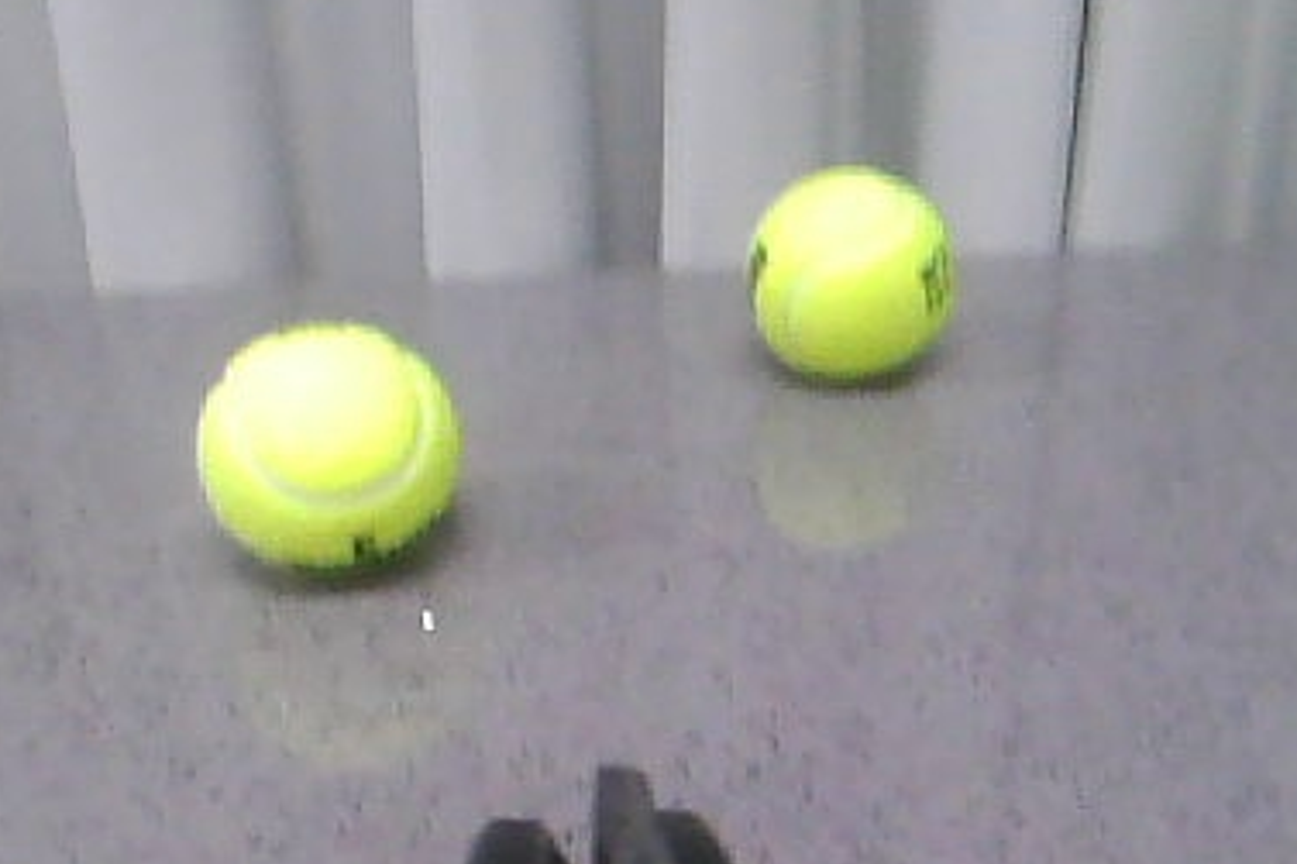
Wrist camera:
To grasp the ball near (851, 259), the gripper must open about 6.6 cm.
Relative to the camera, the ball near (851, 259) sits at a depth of 53.9 cm.
